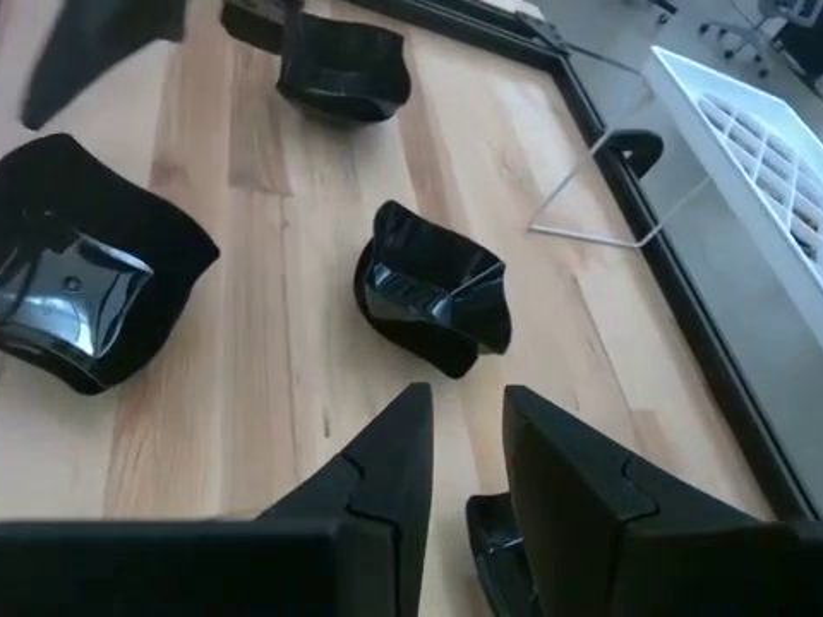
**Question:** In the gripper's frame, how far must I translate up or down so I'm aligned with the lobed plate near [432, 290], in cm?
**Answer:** 5.1 down

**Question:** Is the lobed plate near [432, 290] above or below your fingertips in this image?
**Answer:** above

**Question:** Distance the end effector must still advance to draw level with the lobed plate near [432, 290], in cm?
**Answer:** 22.4

